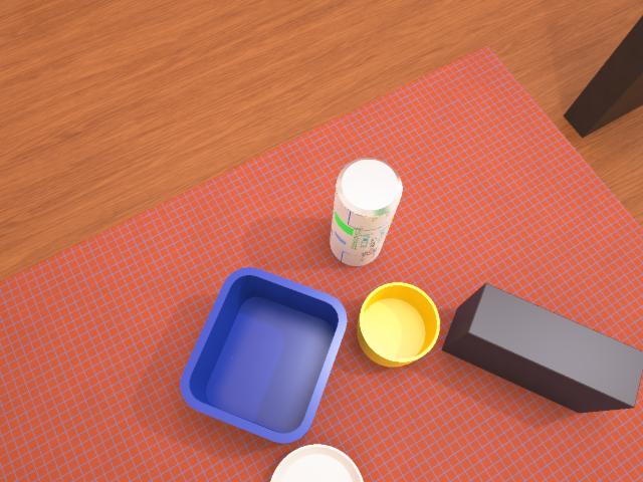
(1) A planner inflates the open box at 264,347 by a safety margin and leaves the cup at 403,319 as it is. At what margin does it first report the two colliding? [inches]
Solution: 0.5
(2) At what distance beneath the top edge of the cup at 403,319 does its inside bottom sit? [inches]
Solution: 1.7
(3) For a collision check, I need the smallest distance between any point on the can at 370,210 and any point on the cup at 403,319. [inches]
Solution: 1.4
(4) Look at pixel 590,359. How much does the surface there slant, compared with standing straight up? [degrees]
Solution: 90
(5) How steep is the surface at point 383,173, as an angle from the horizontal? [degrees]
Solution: 0
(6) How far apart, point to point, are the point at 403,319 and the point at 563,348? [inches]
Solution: 5.7
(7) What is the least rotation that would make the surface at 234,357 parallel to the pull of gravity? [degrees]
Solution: 90
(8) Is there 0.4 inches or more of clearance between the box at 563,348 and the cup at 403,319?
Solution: yes
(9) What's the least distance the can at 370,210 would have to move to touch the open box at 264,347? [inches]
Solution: 2.2
